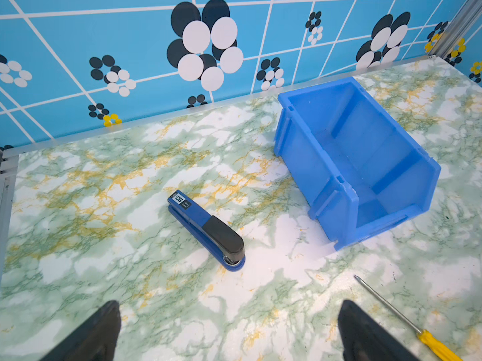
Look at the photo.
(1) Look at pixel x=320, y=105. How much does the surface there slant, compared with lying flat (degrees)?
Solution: 87
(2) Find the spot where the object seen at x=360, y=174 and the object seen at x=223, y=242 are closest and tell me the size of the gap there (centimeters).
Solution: 13
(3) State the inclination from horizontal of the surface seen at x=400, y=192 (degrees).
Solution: 89
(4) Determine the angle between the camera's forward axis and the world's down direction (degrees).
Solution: 33
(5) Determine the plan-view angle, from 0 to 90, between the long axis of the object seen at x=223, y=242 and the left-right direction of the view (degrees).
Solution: 38
